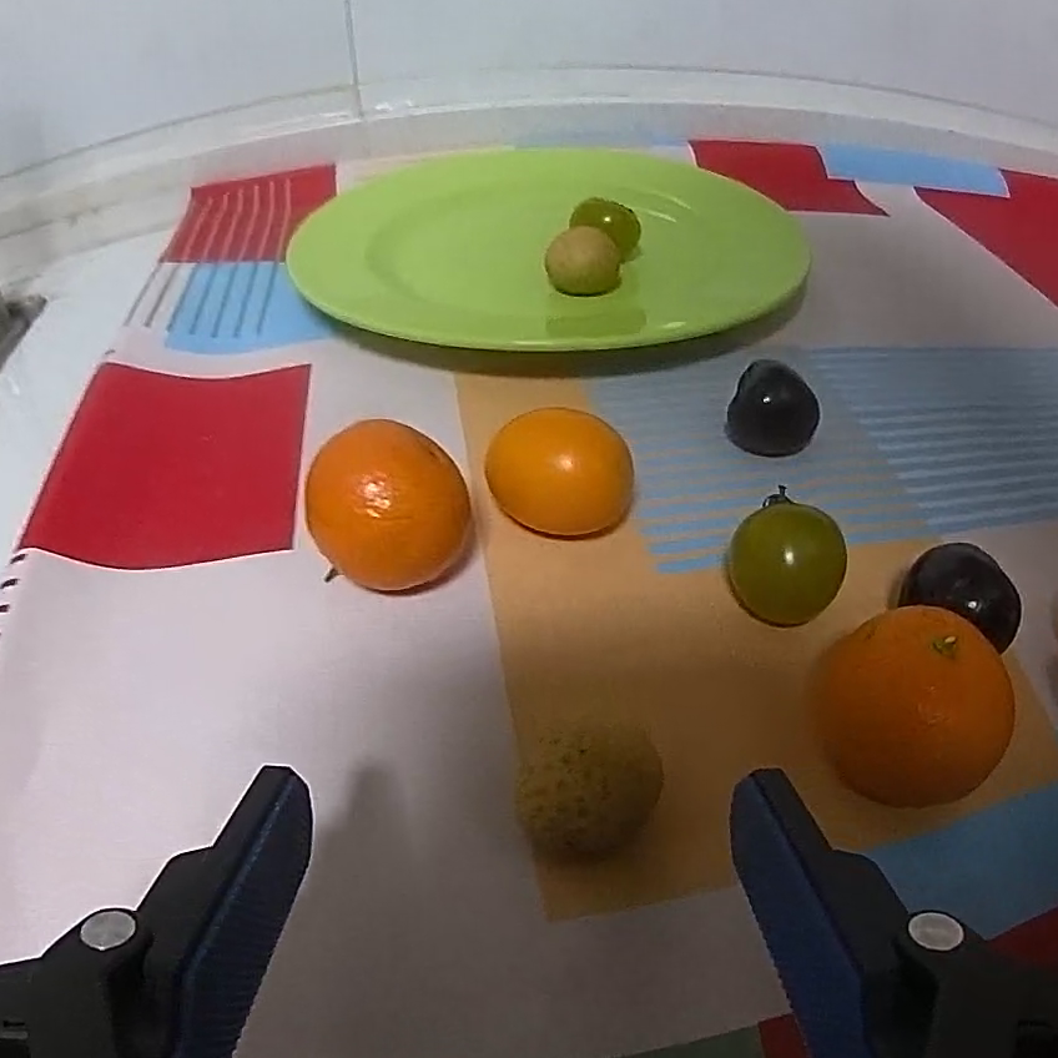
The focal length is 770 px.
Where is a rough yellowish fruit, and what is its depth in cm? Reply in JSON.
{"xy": [588, 789], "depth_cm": 12.7}
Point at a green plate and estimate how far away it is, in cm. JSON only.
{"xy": [403, 286], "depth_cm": 28.0}
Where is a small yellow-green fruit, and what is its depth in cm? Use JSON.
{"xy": [580, 257], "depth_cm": 26.1}
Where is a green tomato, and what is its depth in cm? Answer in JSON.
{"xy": [785, 560], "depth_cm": 16.0}
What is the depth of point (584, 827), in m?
0.13
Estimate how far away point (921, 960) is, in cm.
6.6
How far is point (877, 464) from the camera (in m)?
0.21
